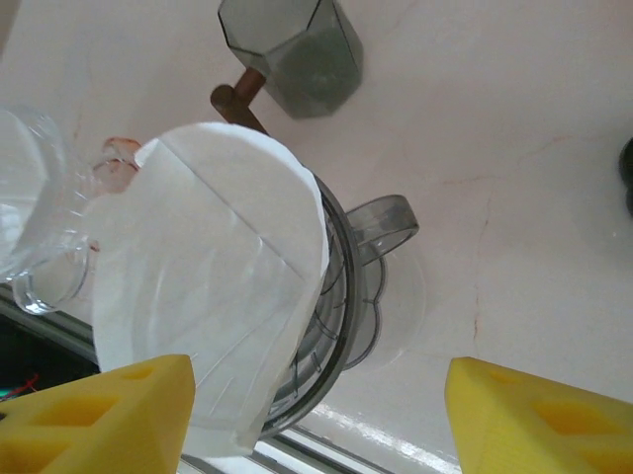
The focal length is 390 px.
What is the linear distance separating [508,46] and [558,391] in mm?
305

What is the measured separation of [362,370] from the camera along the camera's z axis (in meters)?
0.30

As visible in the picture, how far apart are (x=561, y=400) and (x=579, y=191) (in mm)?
246

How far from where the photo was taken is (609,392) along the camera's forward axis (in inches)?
9.48

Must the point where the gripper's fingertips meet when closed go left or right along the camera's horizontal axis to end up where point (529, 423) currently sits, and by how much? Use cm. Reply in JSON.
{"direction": "right", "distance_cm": 3.3}

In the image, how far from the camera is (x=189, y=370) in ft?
0.30

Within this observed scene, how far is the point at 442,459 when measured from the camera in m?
0.27

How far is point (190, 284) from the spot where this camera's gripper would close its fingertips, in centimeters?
8.0

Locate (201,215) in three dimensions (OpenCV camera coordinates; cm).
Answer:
(-4.5, -0.8, 15.3)

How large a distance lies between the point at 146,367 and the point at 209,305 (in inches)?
2.85

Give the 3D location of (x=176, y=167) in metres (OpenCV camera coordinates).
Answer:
(-0.051, -0.026, 0.144)

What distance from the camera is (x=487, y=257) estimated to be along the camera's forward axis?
0.916ft

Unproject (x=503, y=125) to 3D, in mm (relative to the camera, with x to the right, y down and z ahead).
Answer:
(142, -83, 289)

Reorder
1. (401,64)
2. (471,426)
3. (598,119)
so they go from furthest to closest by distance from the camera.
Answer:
(401,64), (598,119), (471,426)

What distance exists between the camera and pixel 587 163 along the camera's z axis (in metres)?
0.27

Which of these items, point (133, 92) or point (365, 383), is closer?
point (365, 383)

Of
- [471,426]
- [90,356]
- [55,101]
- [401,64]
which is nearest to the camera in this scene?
[471,426]

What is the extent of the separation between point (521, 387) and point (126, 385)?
0.249 ft

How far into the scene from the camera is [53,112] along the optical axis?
1.584ft

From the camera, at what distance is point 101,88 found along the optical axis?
0.46 m

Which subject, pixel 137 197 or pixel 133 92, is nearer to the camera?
pixel 137 197

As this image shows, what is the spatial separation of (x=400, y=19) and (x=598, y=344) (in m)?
0.29

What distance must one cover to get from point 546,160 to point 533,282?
88mm

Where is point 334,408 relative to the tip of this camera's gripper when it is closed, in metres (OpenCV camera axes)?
(0.014, 0.099, 0.206)

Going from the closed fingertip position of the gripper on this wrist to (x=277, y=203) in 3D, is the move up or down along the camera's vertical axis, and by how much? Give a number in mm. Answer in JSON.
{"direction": "up", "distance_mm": 46}

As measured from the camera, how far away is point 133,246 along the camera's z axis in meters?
0.14

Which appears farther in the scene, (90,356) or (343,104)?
(90,356)
